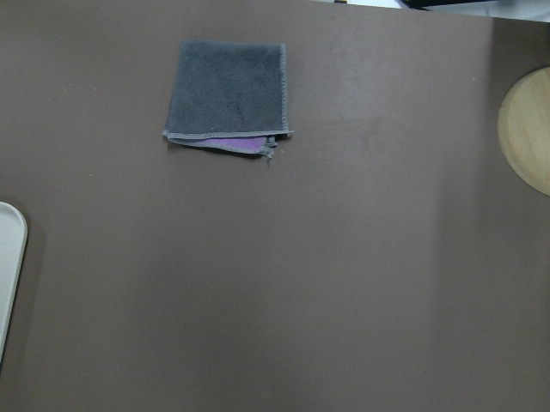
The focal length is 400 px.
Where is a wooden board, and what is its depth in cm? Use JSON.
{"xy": [524, 118], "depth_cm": 41.6}
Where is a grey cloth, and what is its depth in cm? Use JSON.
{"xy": [229, 85], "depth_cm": 43.8}
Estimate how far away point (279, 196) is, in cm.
42.1
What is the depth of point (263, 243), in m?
0.412
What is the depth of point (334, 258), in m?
0.406
